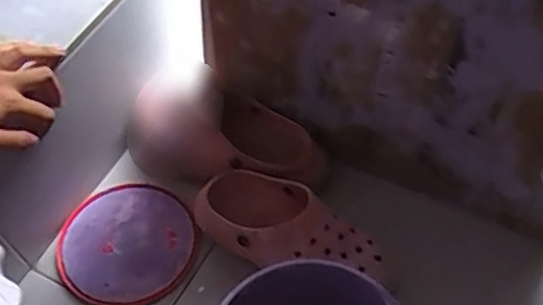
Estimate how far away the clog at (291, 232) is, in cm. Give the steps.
Endpoints: (193, 212), (387, 260)
True size ≈ 23.6 cm
Size in pixels = √((387 − 193)² + (260 − 212)²) = 200 px
Focal length ≈ 610 px
Depth = focal length × true size ÷ size in pixels = 610 × 23.6 ÷ 200 = 72.0 cm
